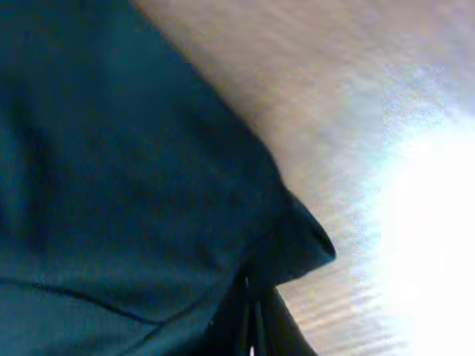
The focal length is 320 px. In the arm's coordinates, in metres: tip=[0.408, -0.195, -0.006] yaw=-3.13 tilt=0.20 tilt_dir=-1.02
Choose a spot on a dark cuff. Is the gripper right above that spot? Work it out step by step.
Dark cuff: at (295, 242)
Where the gripper would land: (252, 287)
Offset right in the image ≈ 0.012 m
Offset up in the image ≈ 0.016 m
Image right, in the arm's axes = (cos(yaw), sin(yaw)) = (cos(-3.13), sin(-3.13)) = (-1.000, -0.012)
Image up, in the arm's axes = (-sin(yaw), cos(yaw)) = (0.012, -1.000)
Move = offset right × image right + offset up × image up = 0.012 × (-1.000, -0.012) + 0.016 × (0.012, -1.000) = (-0.012, -0.016) m
Goal = tip + move = (0.408, -0.195) + (-0.012, -0.016) = (0.396, -0.211) m
Length of the move = √((-0.012)² + (-0.016)²) = 0.02000 m
Lined up (within 0.02 m)? 0.02000 ≥ 0.02, so no
